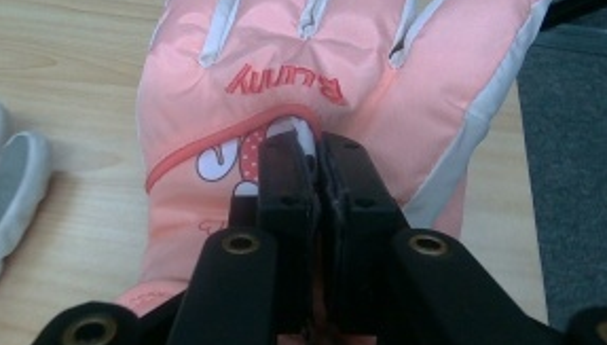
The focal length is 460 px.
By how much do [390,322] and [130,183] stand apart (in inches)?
7.90

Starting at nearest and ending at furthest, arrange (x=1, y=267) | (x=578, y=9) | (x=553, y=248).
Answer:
(x=1, y=267)
(x=553, y=248)
(x=578, y=9)

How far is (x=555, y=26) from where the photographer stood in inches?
45.03

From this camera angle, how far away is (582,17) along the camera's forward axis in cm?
118.0

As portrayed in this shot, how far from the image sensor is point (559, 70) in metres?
1.098

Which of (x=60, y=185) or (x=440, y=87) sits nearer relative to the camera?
(x=440, y=87)

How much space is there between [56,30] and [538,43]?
1128 mm

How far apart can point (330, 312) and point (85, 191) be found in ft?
0.655

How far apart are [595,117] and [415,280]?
1161 mm

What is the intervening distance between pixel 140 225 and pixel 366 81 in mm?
158

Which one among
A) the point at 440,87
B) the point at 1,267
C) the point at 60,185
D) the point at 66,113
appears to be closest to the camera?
the point at 440,87

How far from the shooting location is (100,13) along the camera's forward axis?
30.6 centimetres

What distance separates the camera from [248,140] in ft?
0.380

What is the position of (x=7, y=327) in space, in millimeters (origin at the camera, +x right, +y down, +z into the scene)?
(-138, 72, 205)

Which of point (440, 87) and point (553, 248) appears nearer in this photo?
point (440, 87)

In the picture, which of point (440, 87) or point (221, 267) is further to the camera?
point (440, 87)

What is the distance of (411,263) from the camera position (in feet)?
0.226

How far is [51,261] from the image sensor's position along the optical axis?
0.221 metres

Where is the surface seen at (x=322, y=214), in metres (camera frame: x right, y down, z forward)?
(0.003, 0.008, 0.089)

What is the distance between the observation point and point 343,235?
0.078 m

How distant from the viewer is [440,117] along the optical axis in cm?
12.1

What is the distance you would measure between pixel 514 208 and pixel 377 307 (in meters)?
0.197

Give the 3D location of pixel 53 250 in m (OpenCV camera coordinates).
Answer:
(-0.126, 0.040, 0.223)
